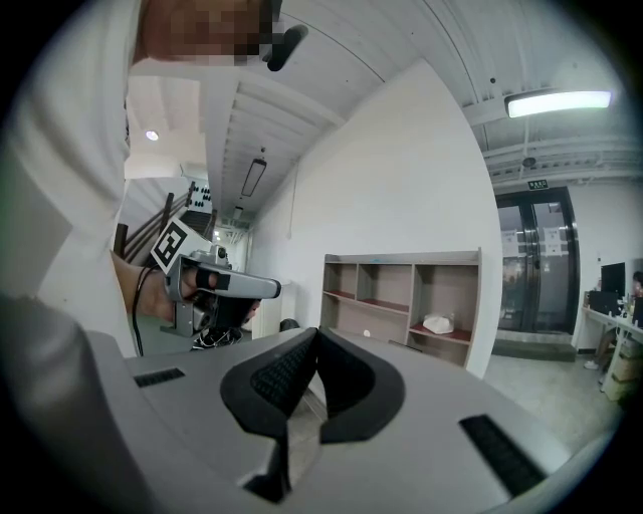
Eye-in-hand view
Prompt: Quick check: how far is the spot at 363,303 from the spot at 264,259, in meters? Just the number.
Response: 2.62

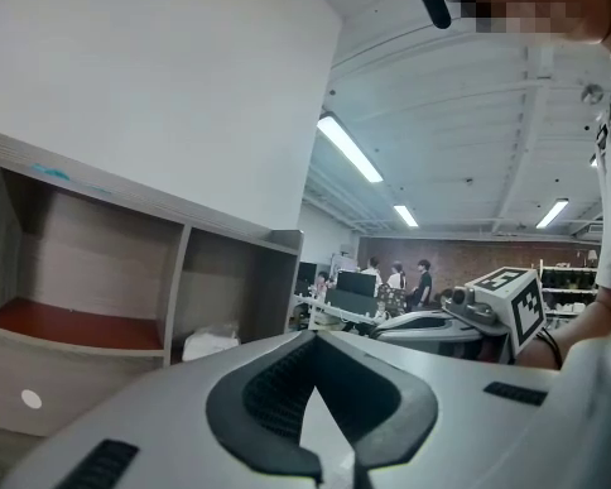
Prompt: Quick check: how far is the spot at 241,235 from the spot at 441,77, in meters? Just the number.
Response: 1.97

